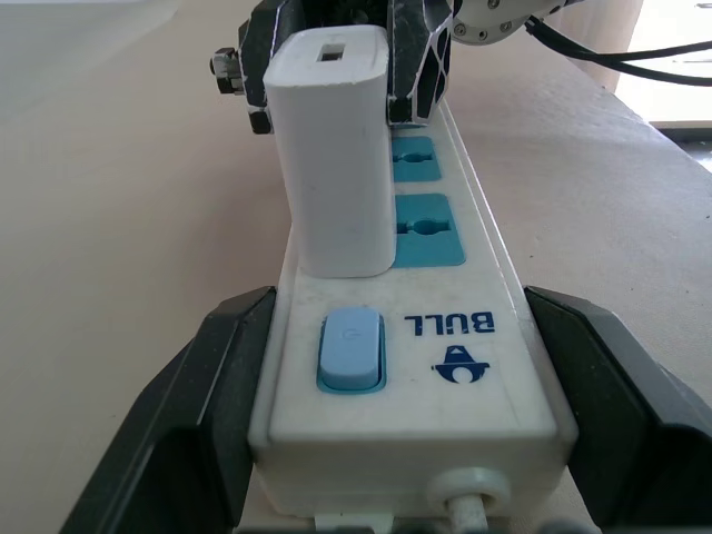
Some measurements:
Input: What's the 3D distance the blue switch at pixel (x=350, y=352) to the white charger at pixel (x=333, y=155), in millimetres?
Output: 37 millimetres
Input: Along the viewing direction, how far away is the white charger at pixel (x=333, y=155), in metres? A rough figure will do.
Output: 0.08 metres
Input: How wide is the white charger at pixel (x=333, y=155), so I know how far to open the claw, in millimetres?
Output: 23 millimetres
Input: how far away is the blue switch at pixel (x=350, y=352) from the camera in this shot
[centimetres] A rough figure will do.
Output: 8 centimetres
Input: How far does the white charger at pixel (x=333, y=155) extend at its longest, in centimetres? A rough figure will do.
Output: 6 centimetres
